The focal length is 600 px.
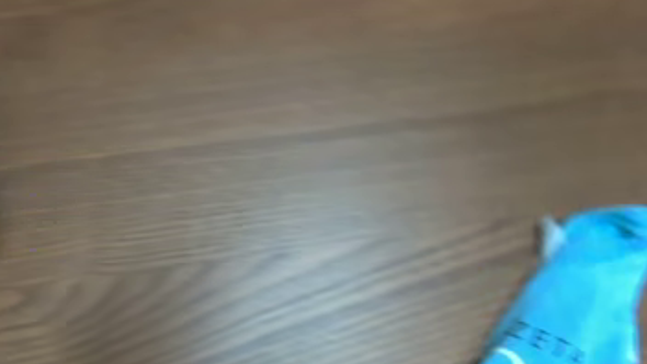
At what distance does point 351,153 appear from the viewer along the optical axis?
1.557 feet

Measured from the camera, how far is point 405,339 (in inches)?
17.28

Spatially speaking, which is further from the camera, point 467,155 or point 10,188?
point 467,155

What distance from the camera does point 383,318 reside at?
441 mm

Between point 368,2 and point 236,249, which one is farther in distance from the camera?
point 368,2

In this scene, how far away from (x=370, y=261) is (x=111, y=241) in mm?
191

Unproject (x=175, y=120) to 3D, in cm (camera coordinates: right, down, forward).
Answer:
(-11.3, -4.6, 45.7)

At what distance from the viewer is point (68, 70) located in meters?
0.45

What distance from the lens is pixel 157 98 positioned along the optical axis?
0.46 meters

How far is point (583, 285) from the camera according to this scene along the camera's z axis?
460 mm

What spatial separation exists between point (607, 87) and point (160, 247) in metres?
0.40

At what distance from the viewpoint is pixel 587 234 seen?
0.48m

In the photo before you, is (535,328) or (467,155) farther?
(467,155)

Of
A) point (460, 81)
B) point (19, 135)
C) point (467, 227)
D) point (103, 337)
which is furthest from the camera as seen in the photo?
point (460, 81)

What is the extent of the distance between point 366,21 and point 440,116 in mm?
100

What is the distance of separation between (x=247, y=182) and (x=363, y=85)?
12.5 cm

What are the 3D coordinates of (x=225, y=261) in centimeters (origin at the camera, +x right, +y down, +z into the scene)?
(-7.2, 5.9, 43.2)

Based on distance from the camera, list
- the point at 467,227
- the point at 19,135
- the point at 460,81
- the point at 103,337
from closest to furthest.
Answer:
1. the point at 103,337
2. the point at 19,135
3. the point at 467,227
4. the point at 460,81

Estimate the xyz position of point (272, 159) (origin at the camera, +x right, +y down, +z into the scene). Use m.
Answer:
(-0.039, -0.017, 0.462)

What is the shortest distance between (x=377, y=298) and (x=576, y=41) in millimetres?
293

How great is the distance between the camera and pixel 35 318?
0.40 meters

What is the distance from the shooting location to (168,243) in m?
0.43

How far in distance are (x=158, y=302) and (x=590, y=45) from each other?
0.43 m
